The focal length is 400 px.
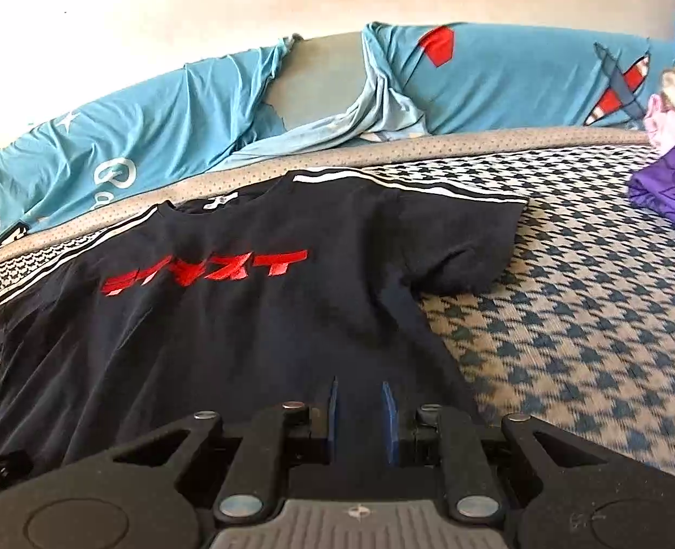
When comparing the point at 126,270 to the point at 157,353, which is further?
the point at 126,270

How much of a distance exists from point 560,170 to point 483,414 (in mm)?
336

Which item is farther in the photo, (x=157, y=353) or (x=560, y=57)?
(x=560, y=57)

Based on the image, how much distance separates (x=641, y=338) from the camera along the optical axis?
20.1 centimetres

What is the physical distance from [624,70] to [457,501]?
680 mm

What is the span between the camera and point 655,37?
1.542 ft

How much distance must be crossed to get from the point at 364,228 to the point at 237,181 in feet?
0.720

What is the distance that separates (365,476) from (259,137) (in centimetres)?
43.5

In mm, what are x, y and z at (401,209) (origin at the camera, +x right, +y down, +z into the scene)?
(57, -58, 357)

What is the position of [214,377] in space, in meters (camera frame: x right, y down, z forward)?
(-0.078, 0.064, 0.242)

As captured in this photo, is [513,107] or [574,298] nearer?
[574,298]

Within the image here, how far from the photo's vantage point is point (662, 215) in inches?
11.50

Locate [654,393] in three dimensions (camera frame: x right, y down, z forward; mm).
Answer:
(174, 64, 165)

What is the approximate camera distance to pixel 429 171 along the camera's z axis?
17.08 inches

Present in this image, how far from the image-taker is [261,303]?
29.9 centimetres

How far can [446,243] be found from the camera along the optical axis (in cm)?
30.8

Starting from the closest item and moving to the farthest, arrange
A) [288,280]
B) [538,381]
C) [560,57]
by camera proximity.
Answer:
[538,381], [288,280], [560,57]

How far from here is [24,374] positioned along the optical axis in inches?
10.58

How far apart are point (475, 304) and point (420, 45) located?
0.372 m

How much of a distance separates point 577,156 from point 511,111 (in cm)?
11.2

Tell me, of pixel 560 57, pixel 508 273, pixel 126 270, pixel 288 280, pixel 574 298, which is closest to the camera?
pixel 574 298

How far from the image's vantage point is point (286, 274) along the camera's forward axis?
0.319 metres

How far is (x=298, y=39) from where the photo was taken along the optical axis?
0.486m
